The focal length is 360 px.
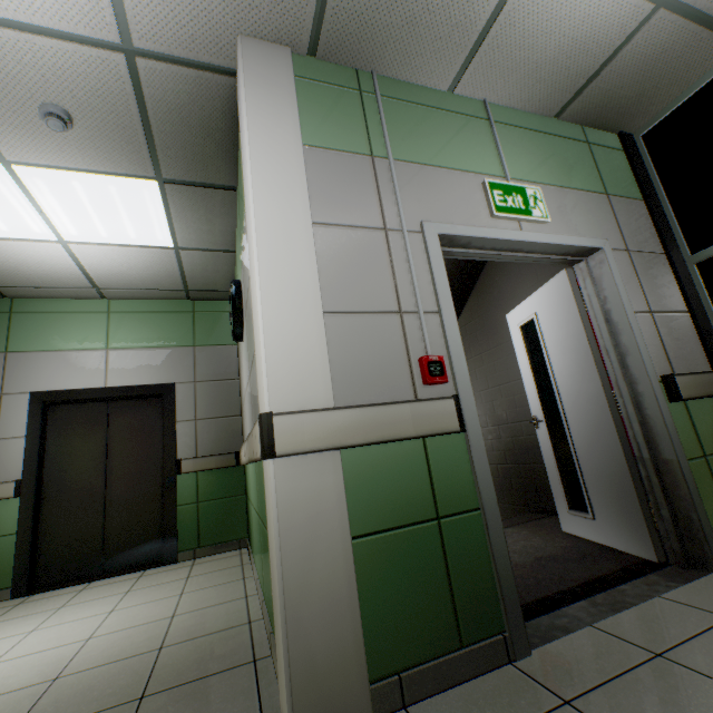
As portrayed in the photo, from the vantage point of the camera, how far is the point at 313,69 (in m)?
2.16

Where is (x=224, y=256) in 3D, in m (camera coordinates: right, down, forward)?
(-1.52, -1.14, 4.09)

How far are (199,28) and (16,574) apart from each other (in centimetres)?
507

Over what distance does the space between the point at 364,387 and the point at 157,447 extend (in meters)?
3.89

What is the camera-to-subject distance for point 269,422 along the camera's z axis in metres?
1.44

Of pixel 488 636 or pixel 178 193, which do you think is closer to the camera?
pixel 488 636

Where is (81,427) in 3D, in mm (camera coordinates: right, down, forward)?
(-3289, 847, 4270)

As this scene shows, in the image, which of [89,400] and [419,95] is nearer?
[419,95]

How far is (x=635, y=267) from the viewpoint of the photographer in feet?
8.70

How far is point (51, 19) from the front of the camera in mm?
1833

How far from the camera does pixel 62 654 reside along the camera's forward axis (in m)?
2.19

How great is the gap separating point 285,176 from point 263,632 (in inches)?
101

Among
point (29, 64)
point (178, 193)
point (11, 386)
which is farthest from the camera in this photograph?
point (11, 386)

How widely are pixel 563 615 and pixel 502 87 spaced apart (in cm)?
332

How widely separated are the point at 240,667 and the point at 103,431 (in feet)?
11.9

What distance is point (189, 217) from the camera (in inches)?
134

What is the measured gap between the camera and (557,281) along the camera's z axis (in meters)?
2.87

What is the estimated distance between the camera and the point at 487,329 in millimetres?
4867

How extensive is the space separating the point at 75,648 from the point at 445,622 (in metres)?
2.38

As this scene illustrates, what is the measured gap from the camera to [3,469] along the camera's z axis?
3.85 m

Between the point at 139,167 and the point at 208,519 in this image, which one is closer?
the point at 139,167

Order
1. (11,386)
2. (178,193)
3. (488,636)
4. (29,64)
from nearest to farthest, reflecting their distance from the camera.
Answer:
1. (488,636)
2. (29,64)
3. (178,193)
4. (11,386)

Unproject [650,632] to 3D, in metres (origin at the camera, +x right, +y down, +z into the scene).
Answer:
(1.30, 1.22, 1.58)
